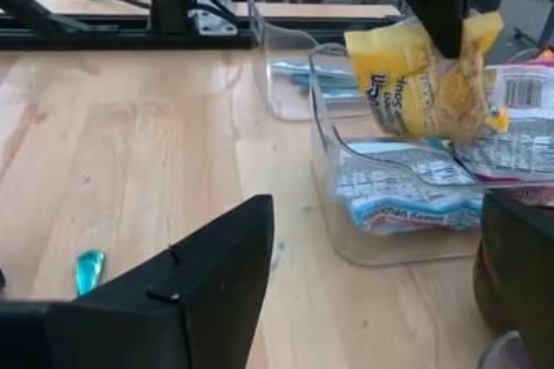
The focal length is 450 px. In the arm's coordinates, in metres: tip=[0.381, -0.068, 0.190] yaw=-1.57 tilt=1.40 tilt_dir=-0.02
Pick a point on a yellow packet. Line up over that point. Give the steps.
Yellow packet: pixel (421, 88)
Going straight down, the gripper lands: below the picture
Error right in the picture: about 0.062 m
Error up in the picture: about 0.224 m
Picture right, in the arm's axes = (cos(yaw), sin(yaw)) = (cos(-1.57), sin(-1.57)) = (0.001, -1.000)
Picture up, in the arm's axes = (-sin(yaw), cos(yaw)) = (1.000, 0.001)
Move = error right * picture right + error up * picture up = 0.062 * (0.001, -1.000) + 0.224 * (1.000, 0.001) = (0.224, -0.062) m
New position = tip + move = (0.381, -0.068) + (0.224, -0.062) = (0.605, -0.130) m
Length of the move = sqrt(0.224^2 + (-0.062)^2) = 0.232 m
Lined up before the move (within 0.02 m)? 0.232 >= 0.02, so no
